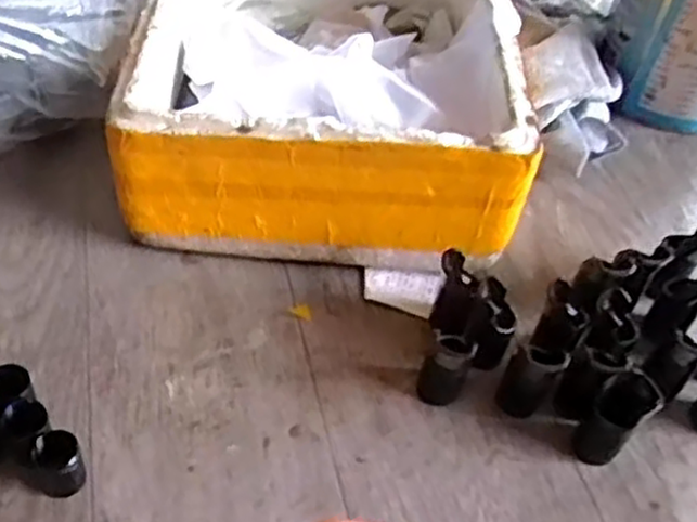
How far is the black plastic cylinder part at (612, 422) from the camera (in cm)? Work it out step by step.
Endpoints: (651, 378), (575, 456)
True size ~ 5.4 cm
Size in pixels = sqrt((651 - 575)**2 + (456 - 378)**2) = 109 px
Focal length ~ 790 px
Depth = focal length * true size / size in pixels = 790 * 5.4 / 109 = 39.1 cm
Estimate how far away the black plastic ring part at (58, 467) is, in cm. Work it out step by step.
Endpoints: (58, 429), (58, 498)
True size ~ 3.3 cm
Size in pixels = 498 - 429 = 69 px
Depth = focal length * true size / size in pixels = 790 * 3.3 / 69 = 37.8 cm
